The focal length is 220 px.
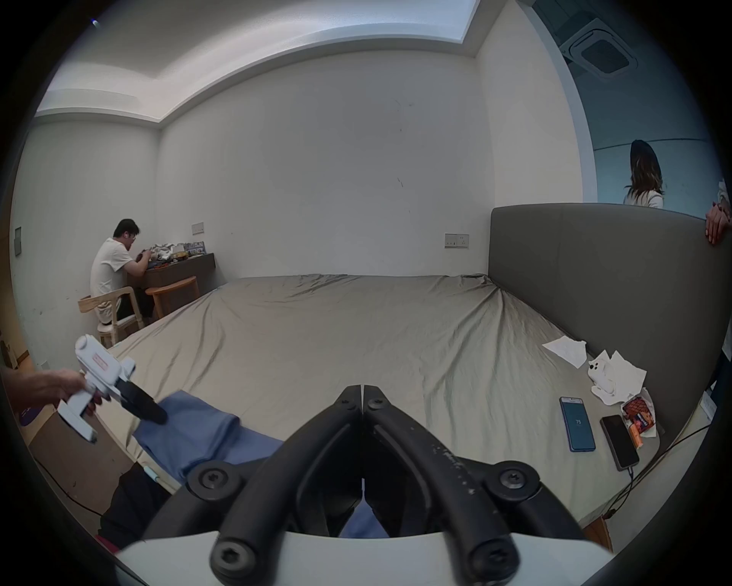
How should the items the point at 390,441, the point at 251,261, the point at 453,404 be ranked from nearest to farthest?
the point at 390,441
the point at 453,404
the point at 251,261

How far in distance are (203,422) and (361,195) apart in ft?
4.707

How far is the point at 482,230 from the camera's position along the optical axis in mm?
1340

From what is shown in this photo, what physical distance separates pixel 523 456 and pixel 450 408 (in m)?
0.194

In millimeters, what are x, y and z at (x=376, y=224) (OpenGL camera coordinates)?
(72, 466, -1414)

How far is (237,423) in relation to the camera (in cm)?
35.6

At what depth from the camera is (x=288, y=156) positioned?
51.49 inches

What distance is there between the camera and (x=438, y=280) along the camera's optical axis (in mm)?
1348

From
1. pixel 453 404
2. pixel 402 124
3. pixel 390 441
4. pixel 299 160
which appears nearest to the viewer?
pixel 390 441

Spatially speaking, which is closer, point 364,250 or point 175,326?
point 175,326

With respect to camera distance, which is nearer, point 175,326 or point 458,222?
point 175,326

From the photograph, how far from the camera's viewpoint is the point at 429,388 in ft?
1.538

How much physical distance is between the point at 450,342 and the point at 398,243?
3.050 ft

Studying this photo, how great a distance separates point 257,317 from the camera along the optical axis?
0.883 m

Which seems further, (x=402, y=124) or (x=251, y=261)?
(x=251, y=261)

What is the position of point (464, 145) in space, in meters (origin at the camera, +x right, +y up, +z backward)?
(0.675, 1.016, -1.168)

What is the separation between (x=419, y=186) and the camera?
1.303 m

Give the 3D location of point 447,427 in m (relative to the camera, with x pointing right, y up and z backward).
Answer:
(0.160, -0.265, -0.357)

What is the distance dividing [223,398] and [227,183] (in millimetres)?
1715

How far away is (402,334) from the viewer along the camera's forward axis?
72.6cm

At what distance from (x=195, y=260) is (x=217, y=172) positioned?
0.771 metres

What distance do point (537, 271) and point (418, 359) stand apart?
0.739 metres

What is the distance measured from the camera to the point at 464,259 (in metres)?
1.421
